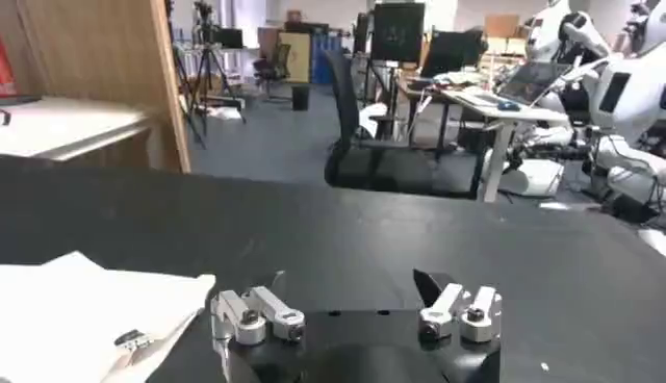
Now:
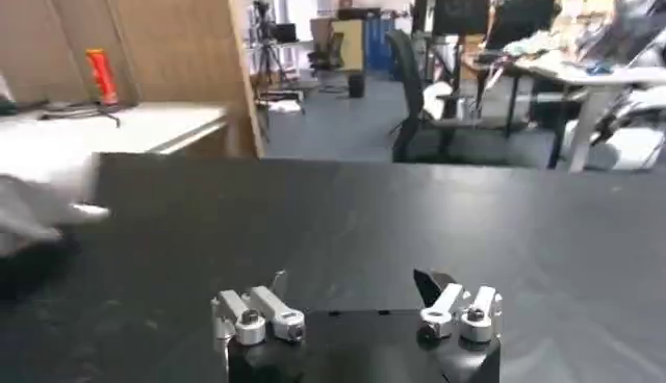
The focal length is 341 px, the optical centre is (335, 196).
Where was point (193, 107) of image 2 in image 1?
[107, 108]
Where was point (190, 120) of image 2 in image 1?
[101, 122]
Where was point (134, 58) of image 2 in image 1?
[40, 46]
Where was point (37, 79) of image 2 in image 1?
out of view
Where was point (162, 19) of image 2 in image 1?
[77, 6]
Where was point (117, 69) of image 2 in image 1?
[16, 55]
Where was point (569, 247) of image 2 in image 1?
[471, 279]
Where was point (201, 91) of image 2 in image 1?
[121, 90]
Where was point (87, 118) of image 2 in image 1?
out of view
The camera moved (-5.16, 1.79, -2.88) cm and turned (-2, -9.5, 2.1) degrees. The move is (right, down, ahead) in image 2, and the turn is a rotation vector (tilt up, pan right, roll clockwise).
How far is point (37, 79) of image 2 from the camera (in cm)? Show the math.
Match in image 1: out of view, so can't triangulate
Depth: about 169.6 cm
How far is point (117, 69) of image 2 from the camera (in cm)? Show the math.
Match in image 1: (16, 55)
Lens distortion: small
Corrected for the turn = (16, 55) rotated by (2, 9.5, -2.1) degrees = (101, 69)
Disparity in x = 101 - 117 = -16 px
Pixels from centre = 101 - 335 = -234 px
Depth = (focal length * move right - pixels from centre * move ahead) / disparity = (341 * (-5.16) - (-234) * (-2.88)) / (-16) = (-1759.56 - 673.92) / (-16) = -2433.48 / (-16) = 152.1 cm
